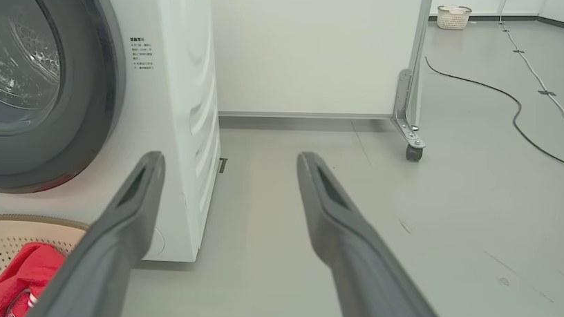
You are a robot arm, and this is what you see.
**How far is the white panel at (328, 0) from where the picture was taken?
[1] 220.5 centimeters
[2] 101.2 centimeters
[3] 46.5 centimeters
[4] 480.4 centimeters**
[2] 101.2 centimeters

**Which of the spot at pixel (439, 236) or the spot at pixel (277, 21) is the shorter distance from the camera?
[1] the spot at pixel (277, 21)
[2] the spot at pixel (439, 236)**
[2] the spot at pixel (439, 236)

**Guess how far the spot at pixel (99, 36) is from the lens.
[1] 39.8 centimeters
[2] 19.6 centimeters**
[1] 39.8 centimeters

